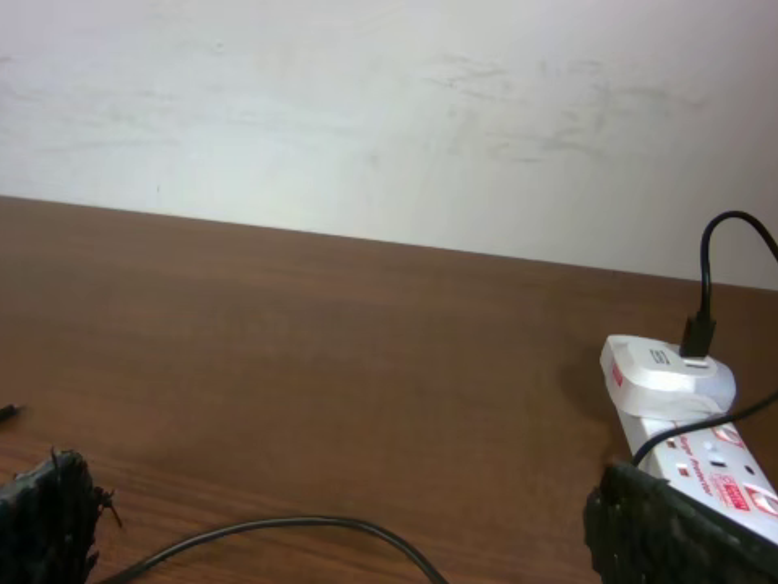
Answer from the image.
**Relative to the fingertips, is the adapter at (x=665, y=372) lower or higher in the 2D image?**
Higher.

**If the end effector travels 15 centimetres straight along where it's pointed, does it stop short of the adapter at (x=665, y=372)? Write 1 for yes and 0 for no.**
1

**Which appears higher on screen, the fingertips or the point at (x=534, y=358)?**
The point at (x=534, y=358).

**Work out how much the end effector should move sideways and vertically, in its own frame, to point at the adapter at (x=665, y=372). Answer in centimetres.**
Right 21.2 centimetres, down 12.5 centimetres.

